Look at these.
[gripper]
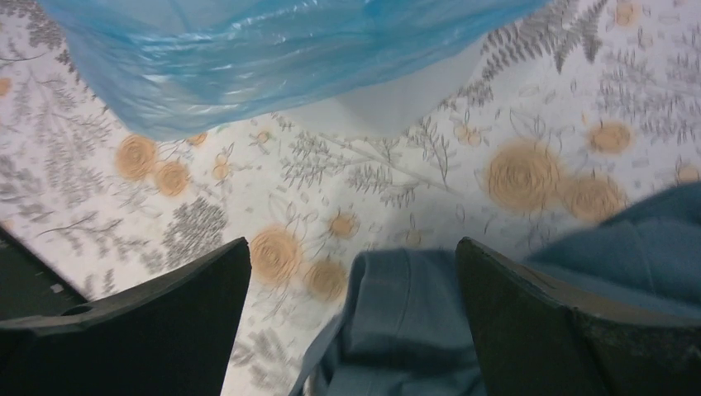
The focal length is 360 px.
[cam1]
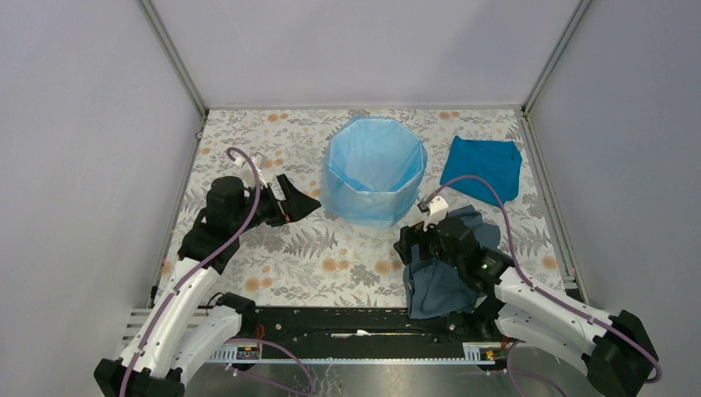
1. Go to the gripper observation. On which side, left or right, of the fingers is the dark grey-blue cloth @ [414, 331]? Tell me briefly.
Pretty sure it's right.
